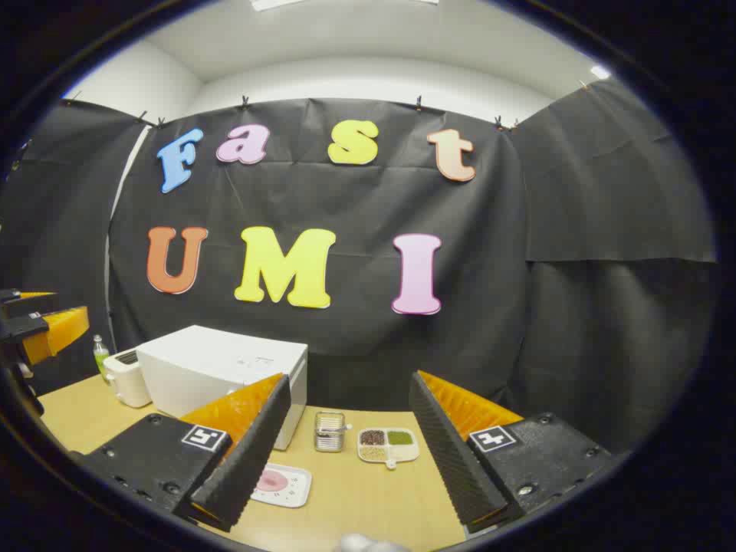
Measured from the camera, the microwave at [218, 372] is 423 millimeters away.
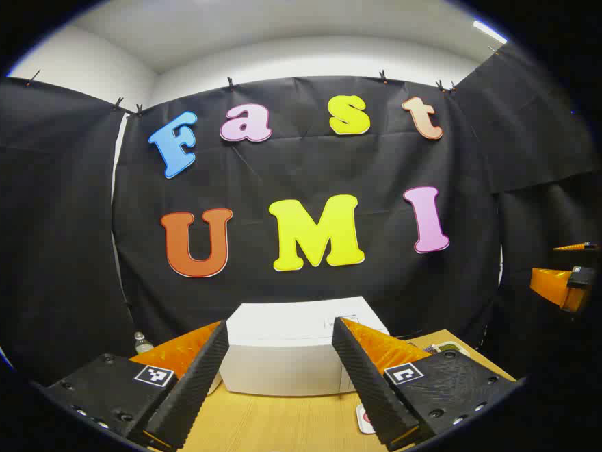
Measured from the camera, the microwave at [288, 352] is 381 millimeters away.
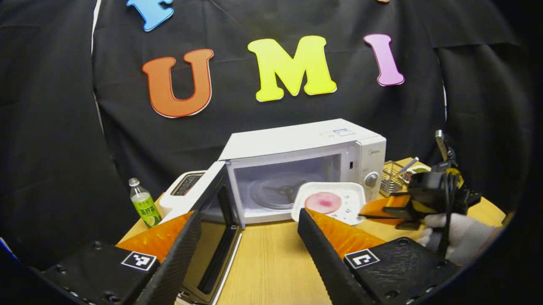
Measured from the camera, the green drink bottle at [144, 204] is 420 millimeters away.
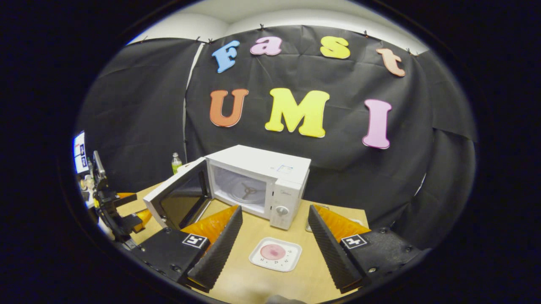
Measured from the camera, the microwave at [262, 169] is 504 millimeters away.
